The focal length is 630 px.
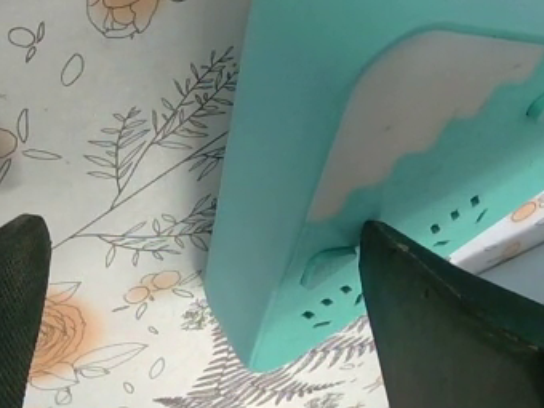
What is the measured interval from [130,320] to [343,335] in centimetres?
10.3

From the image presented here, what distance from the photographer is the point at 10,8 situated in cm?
12.0

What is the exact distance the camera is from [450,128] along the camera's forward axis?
5.20 inches

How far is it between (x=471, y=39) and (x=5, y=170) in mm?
107

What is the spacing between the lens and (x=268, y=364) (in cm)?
19.2

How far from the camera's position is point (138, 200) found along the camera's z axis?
6.78 inches

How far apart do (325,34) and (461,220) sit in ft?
0.25

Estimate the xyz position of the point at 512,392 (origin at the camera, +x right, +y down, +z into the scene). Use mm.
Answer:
(28, 22, 79)

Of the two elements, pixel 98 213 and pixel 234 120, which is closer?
pixel 234 120

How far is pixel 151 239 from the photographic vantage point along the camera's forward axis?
18.5 cm

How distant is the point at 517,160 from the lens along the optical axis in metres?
0.16

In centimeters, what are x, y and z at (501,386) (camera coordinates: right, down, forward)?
(2.8, 2.2, 8.2)

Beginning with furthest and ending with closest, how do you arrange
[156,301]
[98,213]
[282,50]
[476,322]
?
[156,301] > [98,213] > [282,50] > [476,322]

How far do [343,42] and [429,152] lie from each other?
3.8cm

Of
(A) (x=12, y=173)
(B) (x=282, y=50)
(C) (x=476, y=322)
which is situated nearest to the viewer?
(C) (x=476, y=322)

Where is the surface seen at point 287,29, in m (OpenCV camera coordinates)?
(0.003, -0.034, 0.119)

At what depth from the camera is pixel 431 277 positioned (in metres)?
0.11

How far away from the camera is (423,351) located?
109 millimetres

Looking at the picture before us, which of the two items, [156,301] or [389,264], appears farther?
[156,301]

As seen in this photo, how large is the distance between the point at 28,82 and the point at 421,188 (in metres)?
0.09

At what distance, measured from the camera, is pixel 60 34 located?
12.9 cm

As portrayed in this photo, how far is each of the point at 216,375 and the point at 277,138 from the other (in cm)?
15.1

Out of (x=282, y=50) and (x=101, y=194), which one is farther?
(x=101, y=194)
